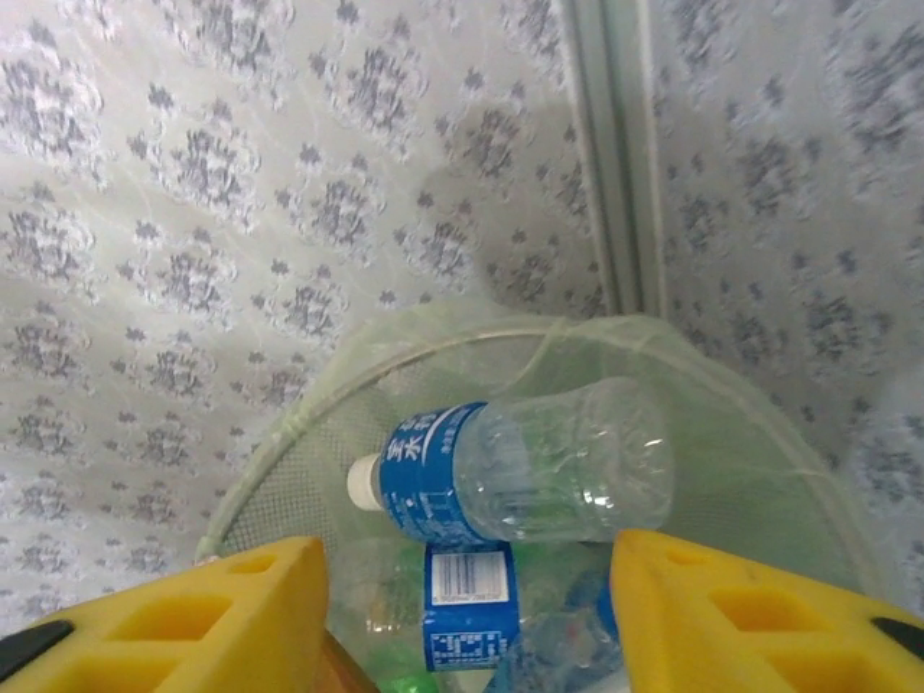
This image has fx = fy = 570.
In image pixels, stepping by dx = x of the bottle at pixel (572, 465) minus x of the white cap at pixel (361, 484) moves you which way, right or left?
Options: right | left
right
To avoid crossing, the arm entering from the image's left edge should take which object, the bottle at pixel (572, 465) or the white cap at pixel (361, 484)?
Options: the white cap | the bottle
the white cap
